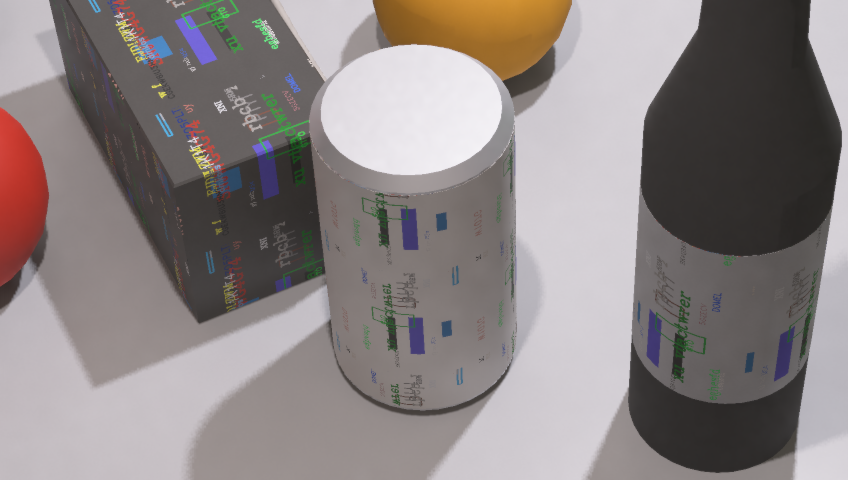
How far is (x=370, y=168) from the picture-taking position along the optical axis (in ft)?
2.21

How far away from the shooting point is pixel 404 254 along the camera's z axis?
27.37 inches

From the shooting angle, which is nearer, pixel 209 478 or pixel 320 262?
pixel 209 478

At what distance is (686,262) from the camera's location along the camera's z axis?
0.67 meters

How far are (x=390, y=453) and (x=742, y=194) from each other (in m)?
0.18

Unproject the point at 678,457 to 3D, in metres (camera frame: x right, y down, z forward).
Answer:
(0.087, 0.075, 0.742)

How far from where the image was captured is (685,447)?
73.5 centimetres

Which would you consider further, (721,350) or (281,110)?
(281,110)

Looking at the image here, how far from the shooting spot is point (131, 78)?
2.528ft

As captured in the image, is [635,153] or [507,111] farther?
[635,153]

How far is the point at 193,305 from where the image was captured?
789 mm

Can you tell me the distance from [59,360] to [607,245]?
207 mm

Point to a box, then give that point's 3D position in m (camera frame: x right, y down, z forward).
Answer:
(204,136), at (-0.076, -0.036, 0.751)

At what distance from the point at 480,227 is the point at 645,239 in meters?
0.05

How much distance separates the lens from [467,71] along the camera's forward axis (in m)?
0.70

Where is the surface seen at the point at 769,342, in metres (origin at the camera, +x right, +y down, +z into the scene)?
(0.110, 0.033, 0.690)

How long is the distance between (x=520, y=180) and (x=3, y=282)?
0.654 ft

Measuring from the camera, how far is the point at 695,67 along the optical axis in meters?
0.63
